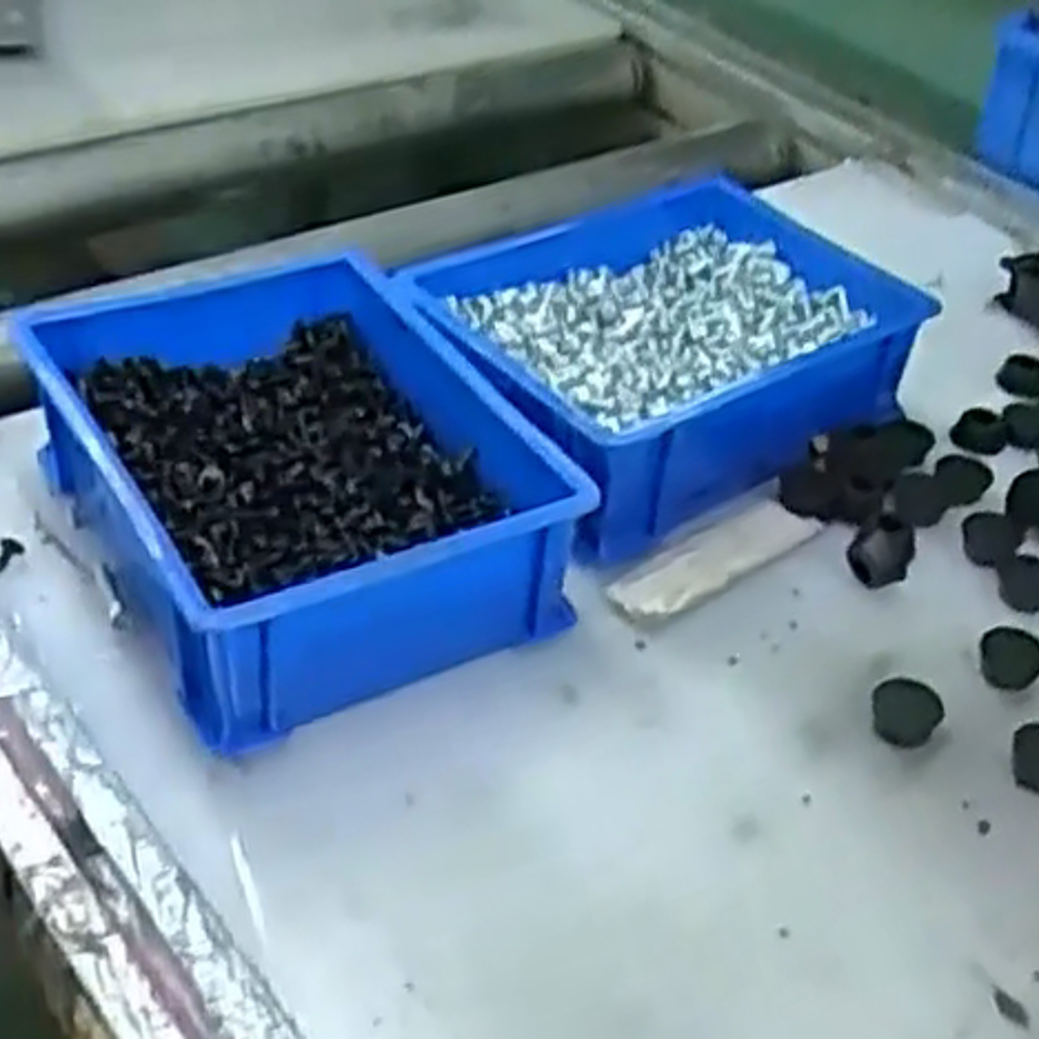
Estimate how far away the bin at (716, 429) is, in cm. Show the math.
Opposite edges: (396, 278), (936, 312)
Actual size: about 23.5 cm
Size in the image = sqrt((936 - 396)^2 + (312 - 278)^2) = 541 px
Focal length: about 1440 px
Distance = focal length * actual size / size in the image = 1440 * 23.5 / 541 = 62.6 cm
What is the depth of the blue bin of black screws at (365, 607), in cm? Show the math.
Opposite edges: (131, 607), (561, 448)
Actual size: about 17.0 cm
Size in the image = sqrt((561 - 131)^2 + (607 - 448)^2) = 458 px
Distance = focal length * actual size / size in the image = 1440 * 17.0 / 458 = 53.4 cm
